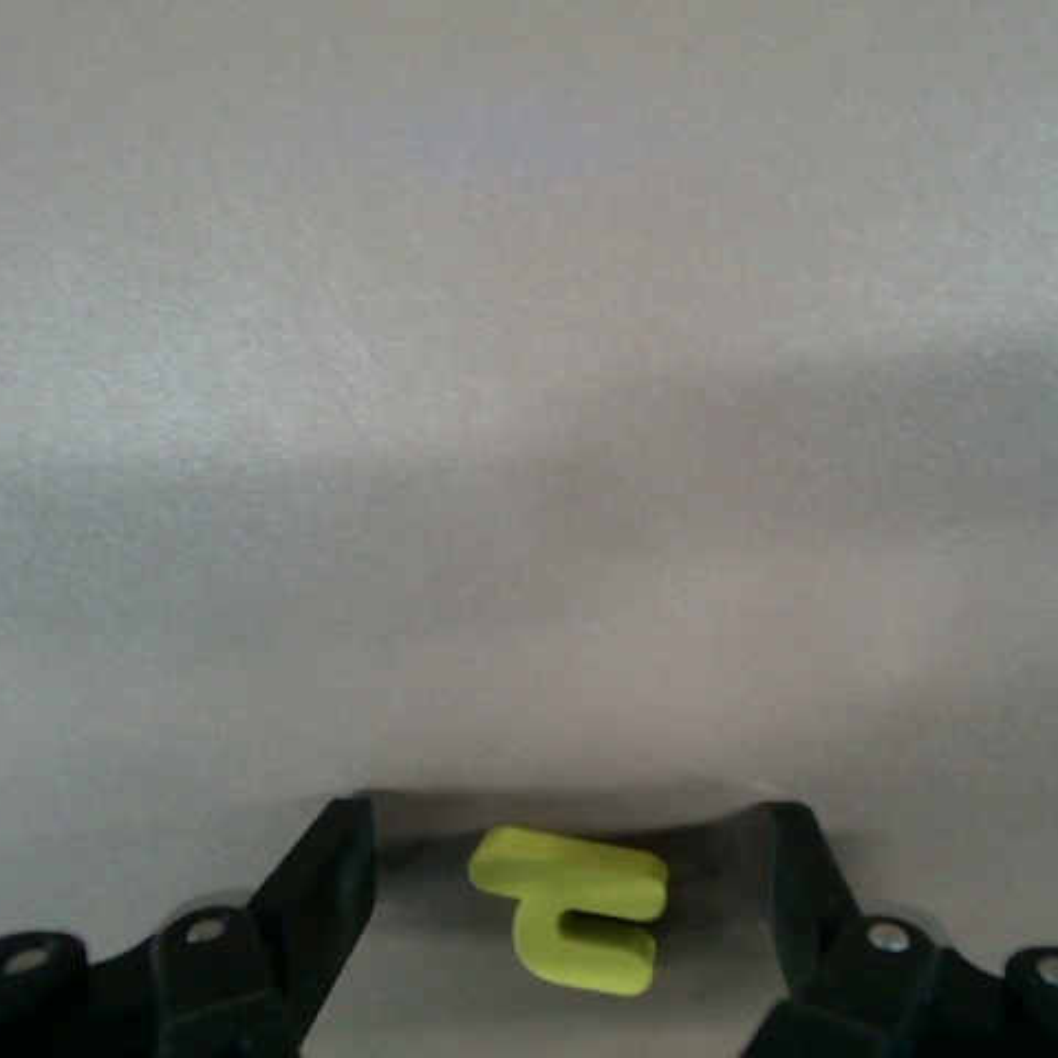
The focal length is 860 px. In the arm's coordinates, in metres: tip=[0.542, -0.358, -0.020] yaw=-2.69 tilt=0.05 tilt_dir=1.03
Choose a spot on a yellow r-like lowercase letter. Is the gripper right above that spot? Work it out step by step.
Yellow r-like lowercase letter: pixel (571, 904)
Spot straight below the gripper: (570, 861)
Error right in the image ≈ 0.002 m
Error up in the image ≈ 0.002 m
Image right, in the arm's axes = (cos(yaw), sin(yaw)) = (cos(-2.69), sin(-2.69)) = (-0.900, -0.436)
Image up, in the arm's axes = (-sin(yaw), cos(yaw)) = (0.436, -0.900)
Move = error right × image right + error up × image up = 0.002 × (-0.900, -0.436) + 0.002 × (0.436, -0.900) = (-0.001, -0.003) m
Goal = tip + move = (0.542, -0.358) + (-0.001, -0.003) = (0.541, -0.361) m
Distance to move = √((-0.001)² + (-0.003)²) = 0.003 m
Lined up (within 0.02 m)? 0.003 < 0.02, so yes
